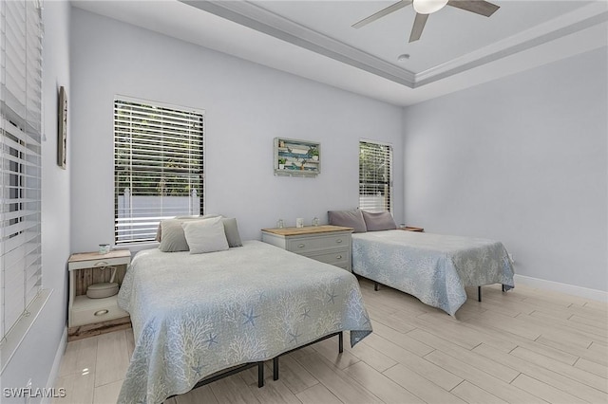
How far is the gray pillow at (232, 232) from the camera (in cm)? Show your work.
Opposite edges: (228, 217), (235, 247)
True size ≈ 33.5 cm
Apparent size = √((235 − 228)² + (247 − 217)²) = 31 px
Focal length ≈ 280 px
Distance = focal length × true size ÷ apparent size = 280 × 33.5 ÷ 31 = 302.6 cm
